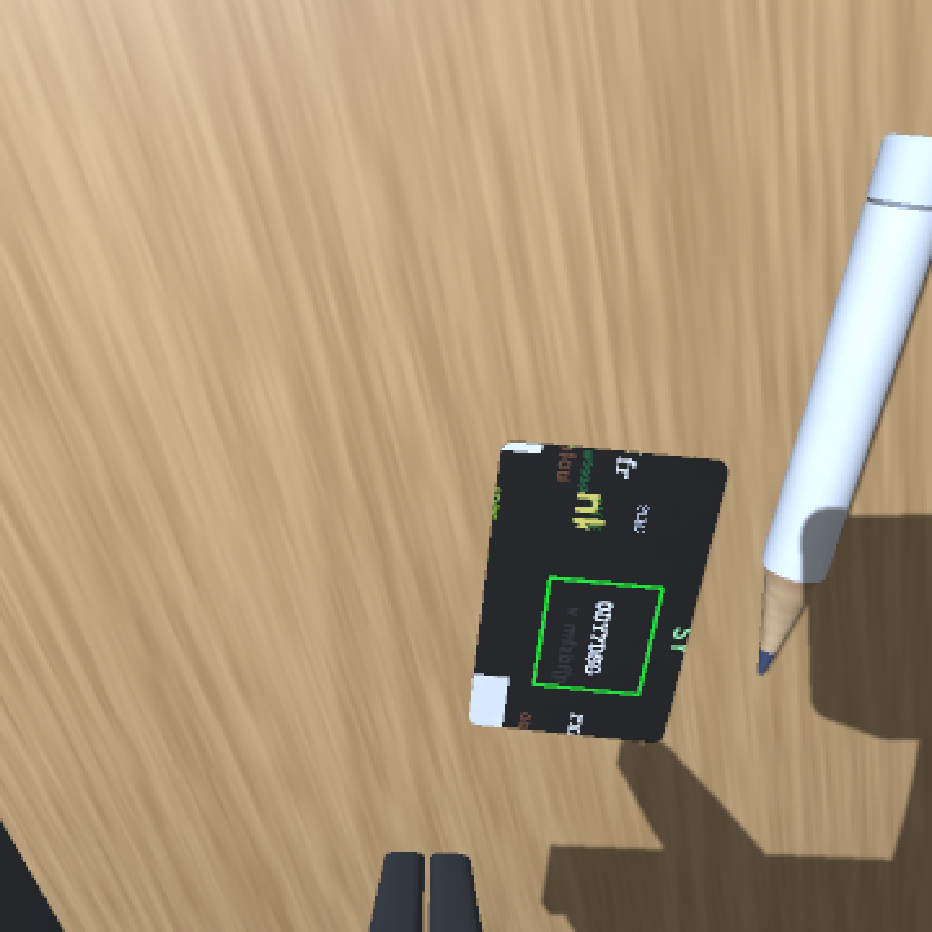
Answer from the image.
Right now, the card is 4.5 in from the gripper tips.
Right now, the marker is 5.1 in from the gripper tips.
Right now, the point at (570, 705) is 5.0 in from the gripper tips.
